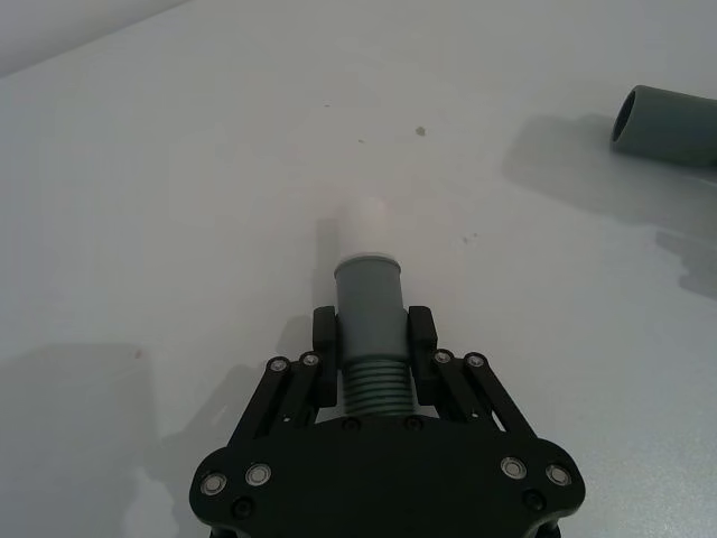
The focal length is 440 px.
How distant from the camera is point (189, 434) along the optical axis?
156 millimetres

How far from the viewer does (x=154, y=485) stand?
0.15 metres

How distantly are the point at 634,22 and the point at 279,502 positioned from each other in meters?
0.32

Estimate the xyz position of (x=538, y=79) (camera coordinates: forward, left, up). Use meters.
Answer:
(0.235, -0.097, 0.103)

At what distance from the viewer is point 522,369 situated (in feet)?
0.53

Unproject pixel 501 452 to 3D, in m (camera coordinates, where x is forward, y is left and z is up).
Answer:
(0.096, -0.032, -0.040)

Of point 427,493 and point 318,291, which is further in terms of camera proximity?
point 318,291

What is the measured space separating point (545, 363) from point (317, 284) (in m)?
0.09

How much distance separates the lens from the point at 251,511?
0.09 metres

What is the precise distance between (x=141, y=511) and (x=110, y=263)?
0.330ft

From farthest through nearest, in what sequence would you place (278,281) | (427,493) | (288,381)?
1. (278,281)
2. (288,381)
3. (427,493)

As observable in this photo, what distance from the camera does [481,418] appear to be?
113mm

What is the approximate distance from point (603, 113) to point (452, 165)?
0.09 m

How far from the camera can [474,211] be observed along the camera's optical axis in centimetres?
19.4

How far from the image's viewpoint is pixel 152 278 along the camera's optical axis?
18.6cm

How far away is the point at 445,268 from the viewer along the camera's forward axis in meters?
0.18

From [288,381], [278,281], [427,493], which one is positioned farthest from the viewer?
[278,281]

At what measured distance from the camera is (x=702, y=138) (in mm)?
189

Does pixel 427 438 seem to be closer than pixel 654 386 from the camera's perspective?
Yes

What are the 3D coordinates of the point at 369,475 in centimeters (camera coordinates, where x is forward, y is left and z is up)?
(9.1, -0.2, -4.2)

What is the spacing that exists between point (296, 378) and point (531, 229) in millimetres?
122

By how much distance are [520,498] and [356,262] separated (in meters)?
0.09
